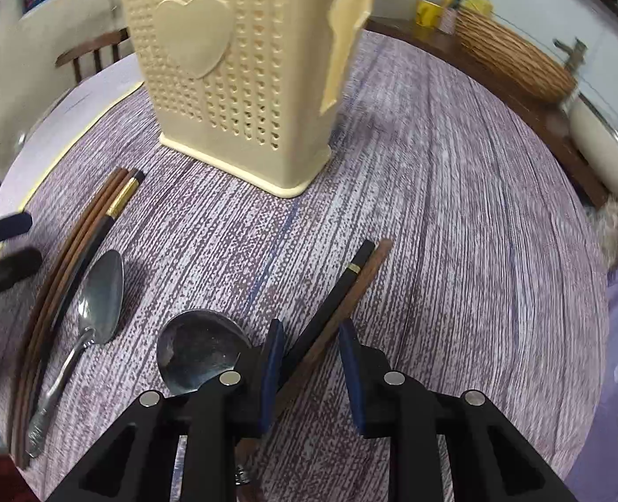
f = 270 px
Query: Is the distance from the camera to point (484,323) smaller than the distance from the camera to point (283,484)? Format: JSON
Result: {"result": false}
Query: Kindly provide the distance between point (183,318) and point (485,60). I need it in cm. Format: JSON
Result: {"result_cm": 73}
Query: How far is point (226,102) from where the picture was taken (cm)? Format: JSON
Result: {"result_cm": 12}
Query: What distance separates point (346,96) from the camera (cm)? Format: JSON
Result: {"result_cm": 24}
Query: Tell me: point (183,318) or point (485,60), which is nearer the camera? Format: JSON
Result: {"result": "point (183,318)"}
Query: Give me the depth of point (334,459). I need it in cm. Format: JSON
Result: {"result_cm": 10}
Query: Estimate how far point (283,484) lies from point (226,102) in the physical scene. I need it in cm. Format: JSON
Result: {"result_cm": 19}
